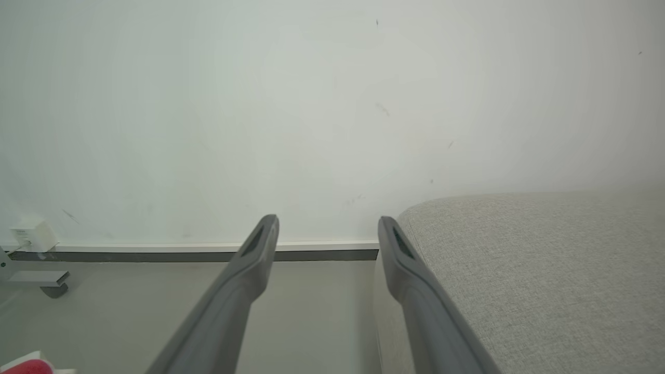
Q: In this picture, how far from the camera is point (x=210, y=53), in centimeters? Use a full sentence.
A: Point (x=210, y=53) lies at roughly 50.7 cm from the camera.
Q: Can you tell if point (x=571, y=321) is closer to the camera than the pale wall near (x=311, y=103)? Reply YES or NO.
A: YES
Q: Point (x=73, y=280) and point (x=407, y=160): which is further from the camera? Use a full sentence.
A: Looking at point (x=73, y=280) and point (x=407, y=160), the one further back is point (x=73, y=280).
Q: Determine the additional camera distance of point (x=77, y=232) over point (x=125, y=128). Measure in centimeters. Use a full sentence.
A: How much farther point (x=77, y=232) is than point (x=125, y=128) from the camera: 16.3 cm.
Q: What's the camera's distance to point (x=312, y=345), in centimeters? Use a full sentence.
A: Seen from the camera, point (x=312, y=345) lies at a depth of 54.9 cm.
Q: Between the pale wall near (x=311, y=103) and point (x=125, y=128), how far is it, in centimeters? Use a full sentence.
A: Going straight from point (x=125, y=128) to the pale wall near (x=311, y=103) covers 44.8 cm.
